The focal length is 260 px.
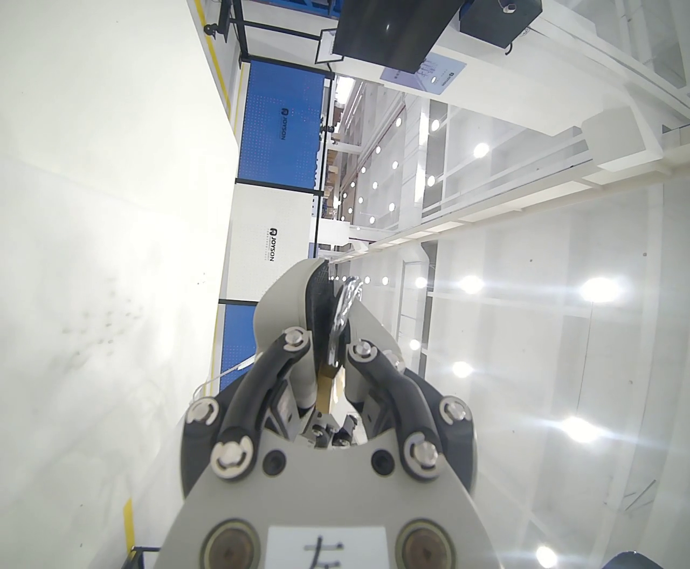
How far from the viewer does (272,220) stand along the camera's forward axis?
2995 millimetres

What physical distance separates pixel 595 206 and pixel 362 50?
11.538 ft

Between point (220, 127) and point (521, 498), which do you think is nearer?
point (220, 127)

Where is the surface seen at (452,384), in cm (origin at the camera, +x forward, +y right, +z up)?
(484.7, 223.8, -190.8)

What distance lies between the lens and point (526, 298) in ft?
12.690

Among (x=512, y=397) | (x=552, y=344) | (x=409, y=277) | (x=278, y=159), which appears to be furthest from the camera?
(x=409, y=277)

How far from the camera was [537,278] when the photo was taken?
3.757m

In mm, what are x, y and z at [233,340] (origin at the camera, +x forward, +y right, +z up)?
(3038, -1212, -669)

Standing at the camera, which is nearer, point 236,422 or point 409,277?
point 236,422

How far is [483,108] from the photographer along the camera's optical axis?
126.89 inches

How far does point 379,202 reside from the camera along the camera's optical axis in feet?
22.668

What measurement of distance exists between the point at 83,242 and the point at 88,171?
0.052 m

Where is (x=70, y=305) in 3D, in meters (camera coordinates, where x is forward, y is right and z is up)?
(0.173, -0.190, -0.015)

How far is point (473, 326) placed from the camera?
4593mm

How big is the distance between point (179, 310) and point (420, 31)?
2545 mm

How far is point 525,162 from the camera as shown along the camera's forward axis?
11.960ft

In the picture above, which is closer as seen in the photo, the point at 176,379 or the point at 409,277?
the point at 176,379

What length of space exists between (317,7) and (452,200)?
3845 millimetres

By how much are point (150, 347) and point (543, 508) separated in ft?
17.580

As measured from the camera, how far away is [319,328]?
0.387 feet

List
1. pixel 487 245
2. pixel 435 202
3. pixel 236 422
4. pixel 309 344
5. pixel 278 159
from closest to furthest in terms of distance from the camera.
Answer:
pixel 236 422 < pixel 309 344 < pixel 278 159 < pixel 487 245 < pixel 435 202

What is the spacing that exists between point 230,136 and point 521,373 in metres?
4.789

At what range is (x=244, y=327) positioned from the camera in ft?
9.984
